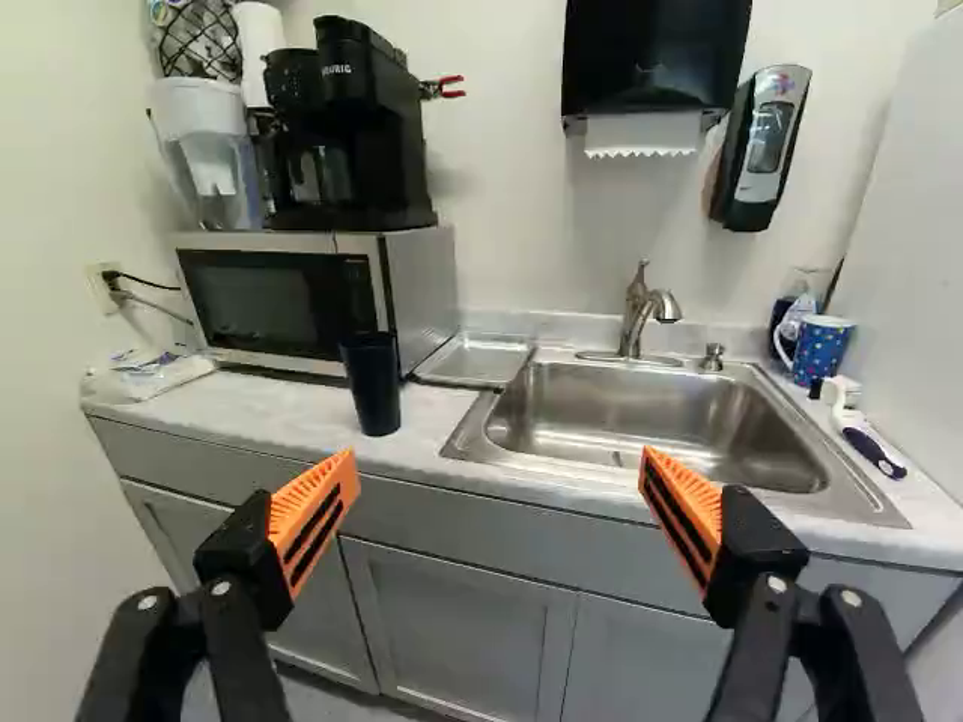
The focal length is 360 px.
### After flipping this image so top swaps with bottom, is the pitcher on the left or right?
left

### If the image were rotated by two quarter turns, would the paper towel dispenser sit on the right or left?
left

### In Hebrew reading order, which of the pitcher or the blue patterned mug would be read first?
the blue patterned mug

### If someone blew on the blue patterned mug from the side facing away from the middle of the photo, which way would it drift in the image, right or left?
left

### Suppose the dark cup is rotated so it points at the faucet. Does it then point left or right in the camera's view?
right

